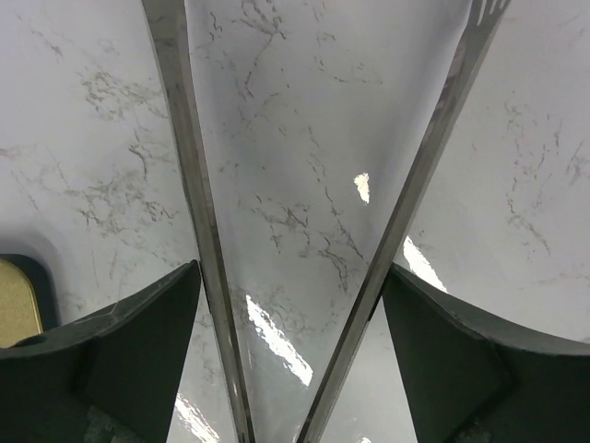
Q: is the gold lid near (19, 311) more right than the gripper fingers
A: No
